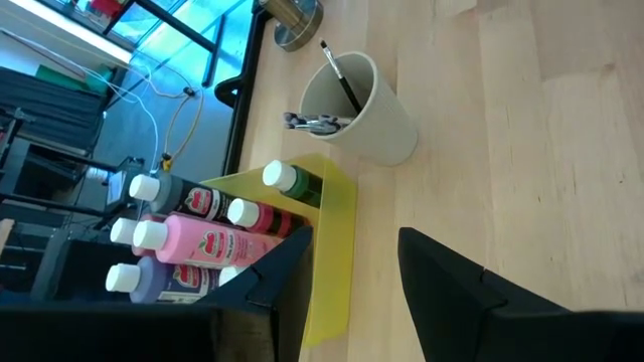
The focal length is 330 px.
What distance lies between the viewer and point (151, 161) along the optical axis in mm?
3076

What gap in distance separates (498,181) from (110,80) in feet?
18.249

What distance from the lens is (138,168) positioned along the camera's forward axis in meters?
3.222

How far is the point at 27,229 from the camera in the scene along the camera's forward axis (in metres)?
2.341

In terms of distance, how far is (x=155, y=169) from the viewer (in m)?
2.946

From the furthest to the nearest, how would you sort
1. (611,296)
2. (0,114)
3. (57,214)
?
1. (57,214)
2. (0,114)
3. (611,296)

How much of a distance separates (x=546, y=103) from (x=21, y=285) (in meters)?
3.142

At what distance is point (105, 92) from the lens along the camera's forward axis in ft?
15.398

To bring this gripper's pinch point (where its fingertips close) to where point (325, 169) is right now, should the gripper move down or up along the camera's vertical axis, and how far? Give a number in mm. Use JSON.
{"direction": "up", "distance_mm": 34}

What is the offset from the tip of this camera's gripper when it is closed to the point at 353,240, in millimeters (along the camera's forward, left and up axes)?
(243, -21, -42)

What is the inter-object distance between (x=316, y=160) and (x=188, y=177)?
2.387 meters

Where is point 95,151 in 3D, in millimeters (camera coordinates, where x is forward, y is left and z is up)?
(4431, 3158, 452)

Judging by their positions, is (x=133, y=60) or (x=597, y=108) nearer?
(x=597, y=108)

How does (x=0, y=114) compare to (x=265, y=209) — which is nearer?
(x=265, y=209)

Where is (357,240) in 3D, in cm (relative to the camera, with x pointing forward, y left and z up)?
(35.3, -3.5, -6.1)

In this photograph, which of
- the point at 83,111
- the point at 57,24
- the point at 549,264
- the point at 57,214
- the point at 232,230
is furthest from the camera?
the point at 83,111

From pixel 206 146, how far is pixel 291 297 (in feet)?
8.454

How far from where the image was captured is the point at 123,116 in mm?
4106

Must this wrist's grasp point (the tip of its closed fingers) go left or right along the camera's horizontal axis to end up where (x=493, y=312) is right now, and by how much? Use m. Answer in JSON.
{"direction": "right", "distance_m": 0.019}

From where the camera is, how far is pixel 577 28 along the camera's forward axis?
276 mm

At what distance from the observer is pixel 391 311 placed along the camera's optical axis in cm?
30.4

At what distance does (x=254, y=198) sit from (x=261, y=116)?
16.3cm

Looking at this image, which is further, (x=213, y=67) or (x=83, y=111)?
(x=83, y=111)

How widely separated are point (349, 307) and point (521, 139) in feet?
0.740

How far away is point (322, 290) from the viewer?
0.293 metres

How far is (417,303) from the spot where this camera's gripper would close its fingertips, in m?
0.029

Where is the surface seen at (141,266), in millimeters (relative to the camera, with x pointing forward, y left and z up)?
(339, 193, -87)
